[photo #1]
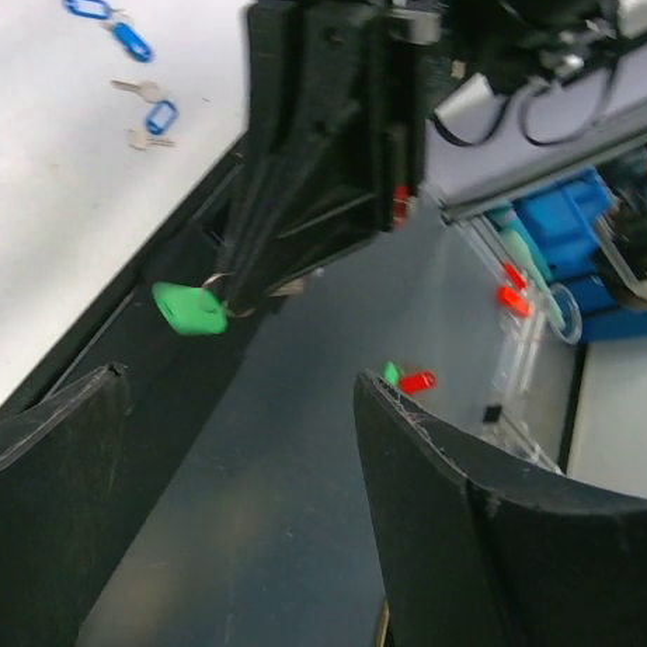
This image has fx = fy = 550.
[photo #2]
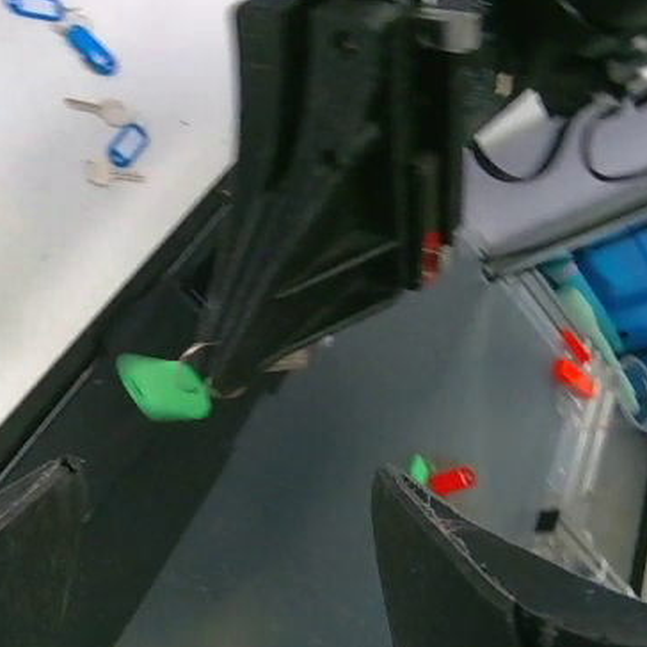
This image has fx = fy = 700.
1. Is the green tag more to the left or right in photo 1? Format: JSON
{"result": "left"}
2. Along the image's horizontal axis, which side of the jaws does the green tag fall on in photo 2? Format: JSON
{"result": "left"}
